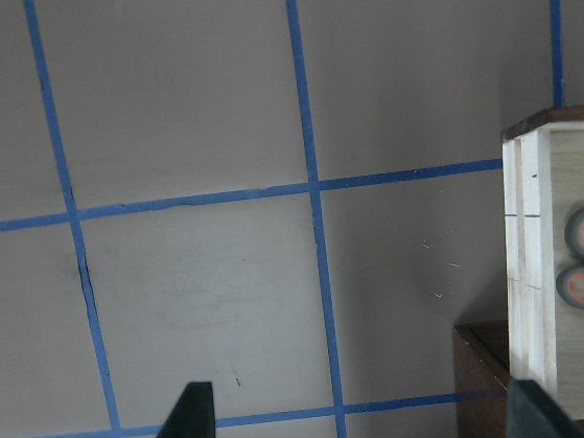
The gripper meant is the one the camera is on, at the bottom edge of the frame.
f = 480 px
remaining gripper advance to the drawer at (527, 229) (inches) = 7.7
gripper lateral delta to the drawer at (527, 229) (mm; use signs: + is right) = 137
